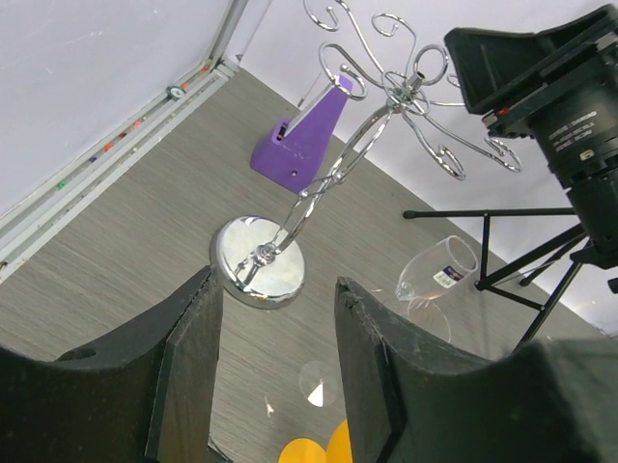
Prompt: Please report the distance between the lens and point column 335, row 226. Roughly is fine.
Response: 0.75 m.

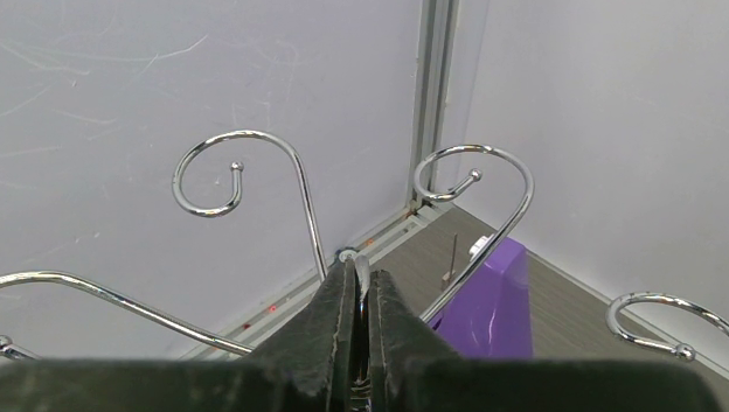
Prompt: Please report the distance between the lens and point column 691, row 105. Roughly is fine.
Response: 0.45 m.

